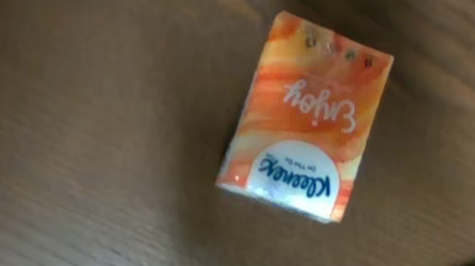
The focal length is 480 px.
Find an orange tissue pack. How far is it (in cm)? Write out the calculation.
Location: (319, 80)
Edge pixels: (277, 204), (338, 34)
Size in pixels = sqrt((338 - 277)^2 + (204 - 34)^2) = 181 px
True size ≈ 7.4 cm
Distance from the camera = focal length * true size / size in pixels = 480 * 7.4 / 181 = 19.6 cm
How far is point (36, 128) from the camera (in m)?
0.202
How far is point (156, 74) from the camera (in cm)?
21.1
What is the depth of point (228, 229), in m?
0.212
